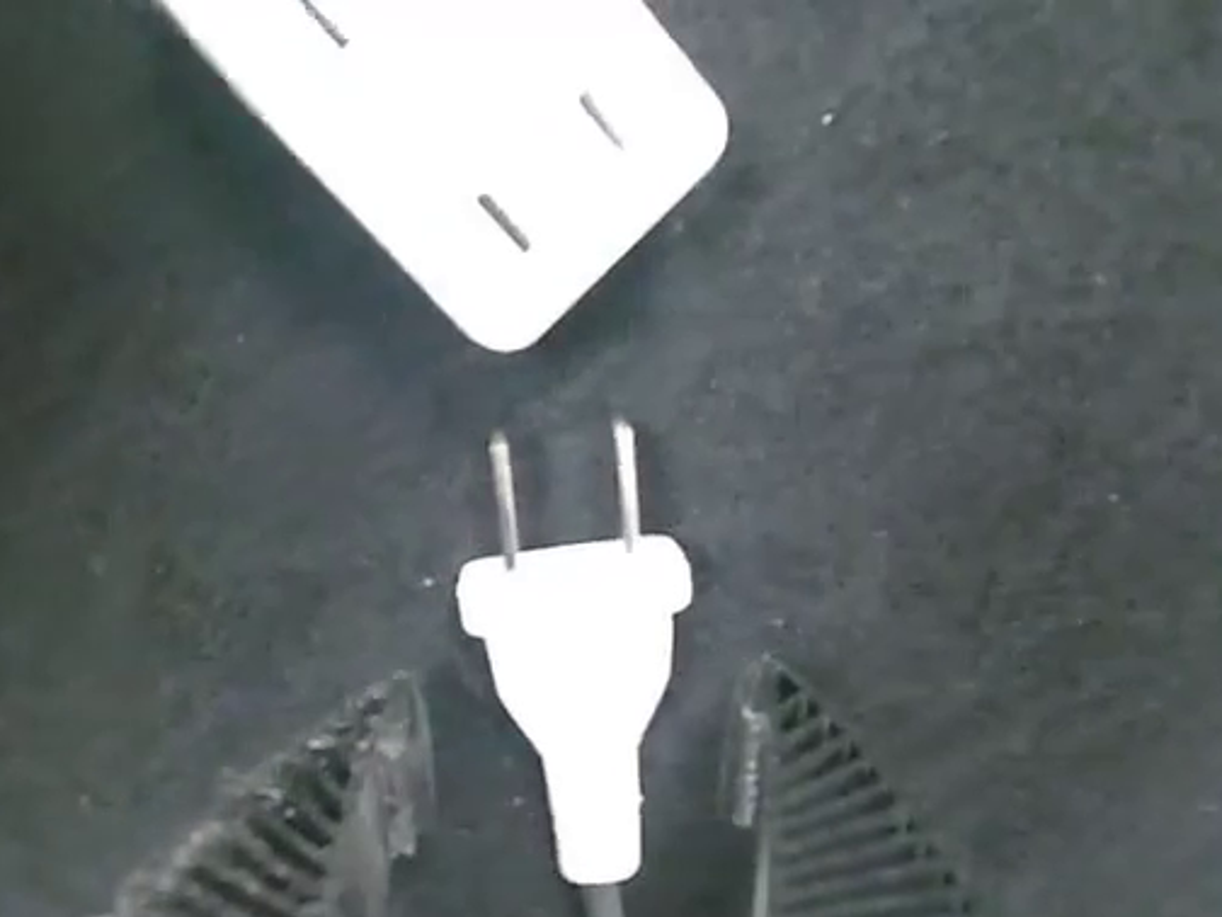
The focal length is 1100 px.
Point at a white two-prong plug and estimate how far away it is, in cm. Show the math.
Pixel: (573, 619)
Edge pixels: (464, 627), (669, 666)
Size in pixels = sqrt((669 - 464)^2 + (666 - 627)^2) = 209 px
Real size: about 2.4 cm
Distance = focal length * real size / size in pixels = 1100 * 2.4 / 209 = 12.6 cm
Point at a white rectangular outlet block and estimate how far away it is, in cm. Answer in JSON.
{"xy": [507, 139], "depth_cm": 9.9}
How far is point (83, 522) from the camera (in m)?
0.121
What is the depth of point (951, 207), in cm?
12.3
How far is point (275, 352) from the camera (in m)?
0.119
